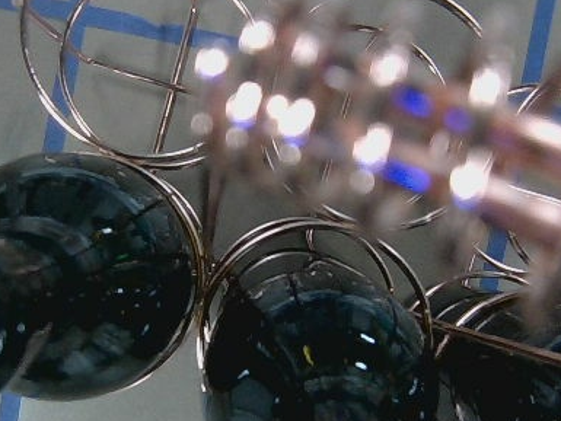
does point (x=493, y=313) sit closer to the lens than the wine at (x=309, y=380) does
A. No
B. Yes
A
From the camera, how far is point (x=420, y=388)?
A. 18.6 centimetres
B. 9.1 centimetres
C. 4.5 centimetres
A
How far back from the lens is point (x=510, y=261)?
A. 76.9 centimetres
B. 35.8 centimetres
B
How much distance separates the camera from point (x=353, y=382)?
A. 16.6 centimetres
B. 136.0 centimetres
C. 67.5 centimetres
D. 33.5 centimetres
A
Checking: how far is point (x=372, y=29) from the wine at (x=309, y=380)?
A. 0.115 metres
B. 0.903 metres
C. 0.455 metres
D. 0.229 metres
D
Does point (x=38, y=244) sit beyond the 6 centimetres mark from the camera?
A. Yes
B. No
A
